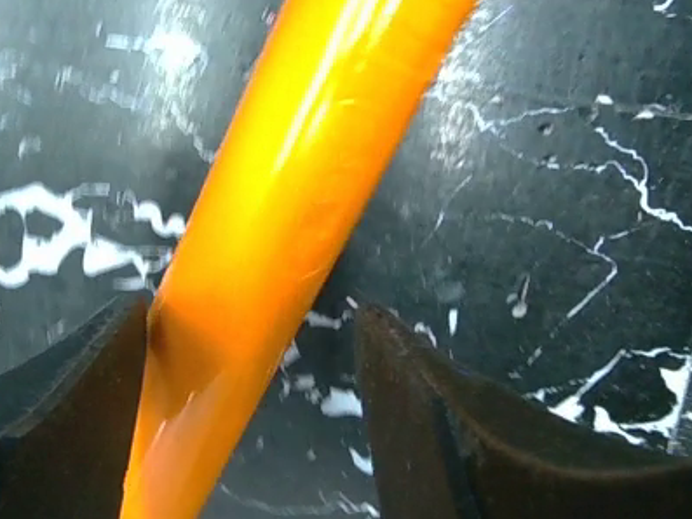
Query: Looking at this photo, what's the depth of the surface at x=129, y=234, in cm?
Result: 16.9
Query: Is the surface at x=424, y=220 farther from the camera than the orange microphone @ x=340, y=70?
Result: Yes.
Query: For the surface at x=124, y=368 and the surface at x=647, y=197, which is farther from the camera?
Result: surface at x=647, y=197
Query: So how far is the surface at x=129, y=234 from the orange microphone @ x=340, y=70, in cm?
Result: 7.4
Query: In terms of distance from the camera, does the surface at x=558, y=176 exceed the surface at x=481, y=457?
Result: Yes.
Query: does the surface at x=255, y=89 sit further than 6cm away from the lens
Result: Yes.
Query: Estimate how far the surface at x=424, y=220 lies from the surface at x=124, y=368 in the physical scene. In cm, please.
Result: 8.4
